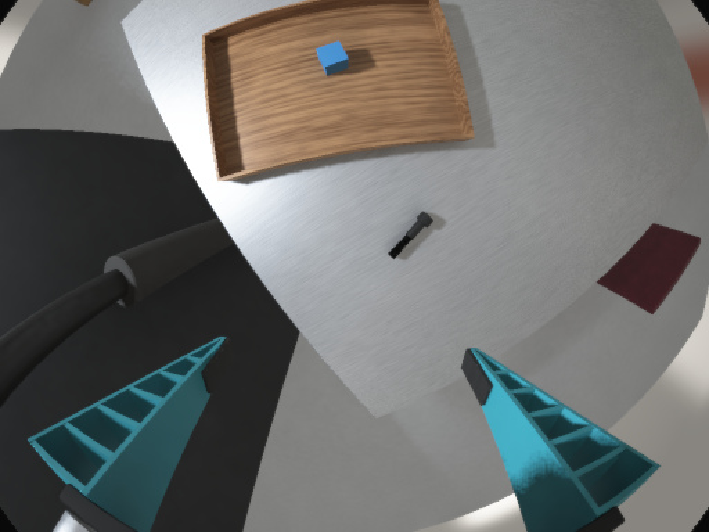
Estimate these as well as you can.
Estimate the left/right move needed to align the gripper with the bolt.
6.9cm to the right.
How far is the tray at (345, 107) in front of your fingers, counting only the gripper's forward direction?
22.2cm.
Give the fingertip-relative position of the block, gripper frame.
2.1cm to the left, 21.9cm up and 19.3cm forward.
